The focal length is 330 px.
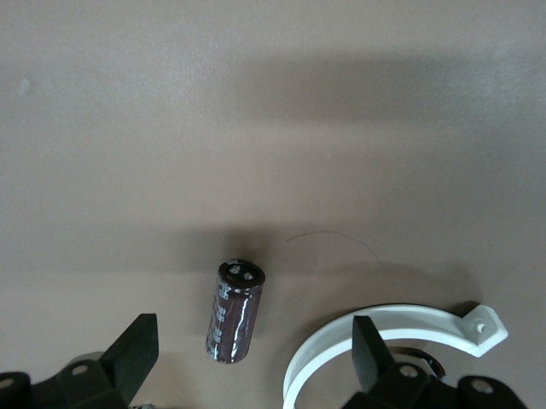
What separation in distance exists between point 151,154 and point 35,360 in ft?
0.643

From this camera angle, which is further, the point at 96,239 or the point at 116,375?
the point at 96,239

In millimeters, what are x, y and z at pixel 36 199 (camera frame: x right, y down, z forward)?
(-152, -5, 207)

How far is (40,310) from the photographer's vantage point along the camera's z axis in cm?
23.8

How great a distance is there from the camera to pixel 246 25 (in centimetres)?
17.0

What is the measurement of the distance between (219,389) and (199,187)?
0.546 ft

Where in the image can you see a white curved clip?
(384, 336)

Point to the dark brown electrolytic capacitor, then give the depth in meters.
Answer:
[235,310], 0.199 meters

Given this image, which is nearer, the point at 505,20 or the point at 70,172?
the point at 505,20

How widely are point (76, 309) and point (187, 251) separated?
9.8cm

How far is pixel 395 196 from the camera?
7.86 inches

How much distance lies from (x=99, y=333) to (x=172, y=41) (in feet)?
0.685

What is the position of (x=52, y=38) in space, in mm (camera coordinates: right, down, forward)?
(-119, -91, 175)

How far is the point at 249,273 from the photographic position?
8.20 inches

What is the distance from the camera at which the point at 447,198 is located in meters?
0.199

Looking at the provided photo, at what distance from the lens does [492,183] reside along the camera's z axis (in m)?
0.195

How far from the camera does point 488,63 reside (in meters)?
0.173

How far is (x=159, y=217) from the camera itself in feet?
0.688
